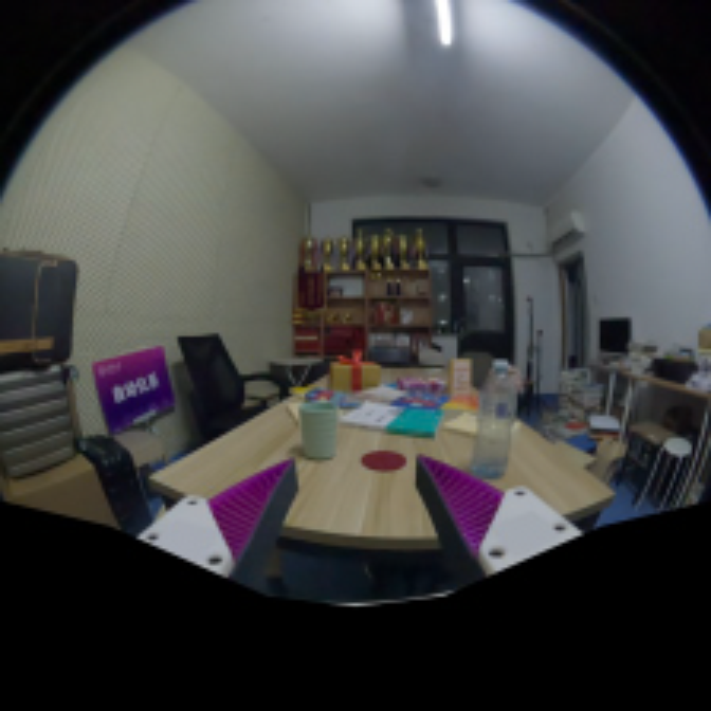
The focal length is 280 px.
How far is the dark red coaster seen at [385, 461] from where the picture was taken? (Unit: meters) about 0.53 m
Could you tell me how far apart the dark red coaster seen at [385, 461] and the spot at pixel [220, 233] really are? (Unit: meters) about 2.30 m
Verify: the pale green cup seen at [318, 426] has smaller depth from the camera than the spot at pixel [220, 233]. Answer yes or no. yes
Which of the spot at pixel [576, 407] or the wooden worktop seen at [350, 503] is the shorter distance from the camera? the wooden worktop seen at [350, 503]
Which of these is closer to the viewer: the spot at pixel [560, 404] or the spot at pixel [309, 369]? the spot at pixel [560, 404]
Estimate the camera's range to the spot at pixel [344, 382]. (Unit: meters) about 1.15 m
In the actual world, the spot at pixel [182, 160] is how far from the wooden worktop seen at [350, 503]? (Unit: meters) about 2.28 m
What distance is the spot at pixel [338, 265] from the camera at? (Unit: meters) about 3.73 m
